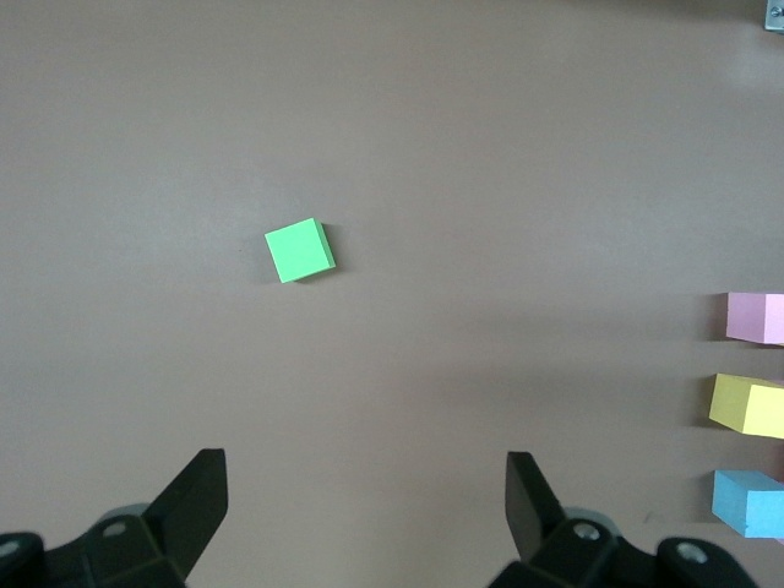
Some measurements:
**What width must the gripper clear to close on the green block at (300,251)?**
6.4 centimetres

**Between the green block at (300,251) and the yellow block at (747,404), what's the distance?**
56.6 centimetres

**Let me know the depth of the green block at (300,251).**
55.3 centimetres

